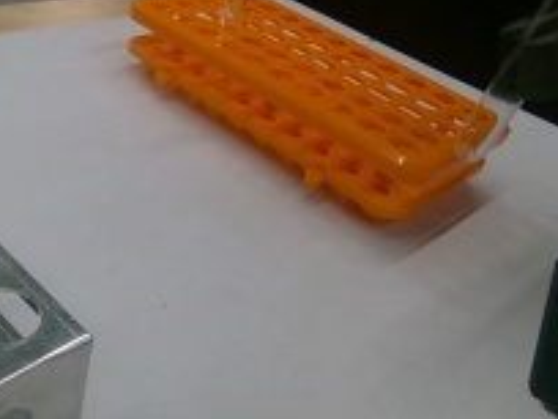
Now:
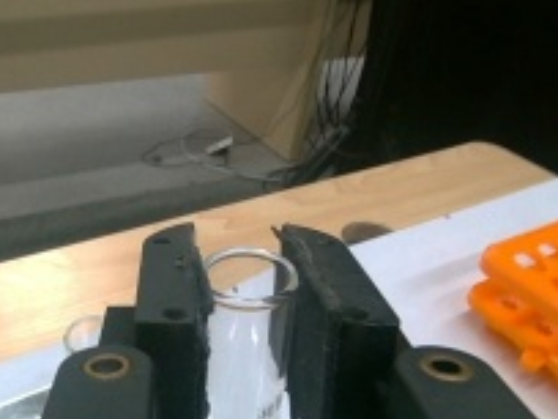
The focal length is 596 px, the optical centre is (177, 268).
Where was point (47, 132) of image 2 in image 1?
out of view
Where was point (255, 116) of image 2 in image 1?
hidden
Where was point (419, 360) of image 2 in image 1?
on the gripper
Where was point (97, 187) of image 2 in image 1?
out of view
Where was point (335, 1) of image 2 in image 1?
out of view
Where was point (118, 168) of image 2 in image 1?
out of view
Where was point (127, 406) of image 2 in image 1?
on the gripper
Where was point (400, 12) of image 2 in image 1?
out of view
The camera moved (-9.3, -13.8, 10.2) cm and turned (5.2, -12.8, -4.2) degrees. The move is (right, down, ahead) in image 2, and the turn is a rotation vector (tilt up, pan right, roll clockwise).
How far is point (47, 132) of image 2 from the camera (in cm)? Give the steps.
Match in image 1: out of view, so can't triangulate
Estimated depth ~ 202.0 cm
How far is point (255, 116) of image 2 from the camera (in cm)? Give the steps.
Match in image 1: hidden, so can't triangulate
Estimated depth ~ 203.4 cm
